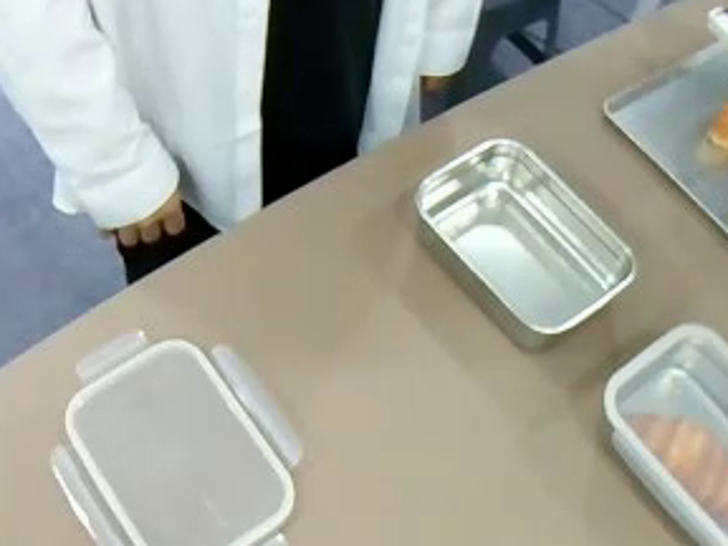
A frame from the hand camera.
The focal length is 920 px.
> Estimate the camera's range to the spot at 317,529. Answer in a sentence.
The range from the camera to the spot at 317,529 is 68.8 centimeters.
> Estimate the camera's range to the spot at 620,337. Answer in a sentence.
The range from the camera to the spot at 620,337 is 79.2 centimeters.
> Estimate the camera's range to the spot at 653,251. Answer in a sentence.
The range from the camera to the spot at 653,251 is 84.4 centimeters.
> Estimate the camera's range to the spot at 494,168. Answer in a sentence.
The range from the camera to the spot at 494,168 is 84.3 centimeters.
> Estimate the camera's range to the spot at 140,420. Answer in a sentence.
The range from the camera to the spot at 140,420 is 72.5 centimeters.
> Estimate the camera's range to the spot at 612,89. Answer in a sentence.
The range from the camera to the spot at 612,89 is 95.3 centimeters.
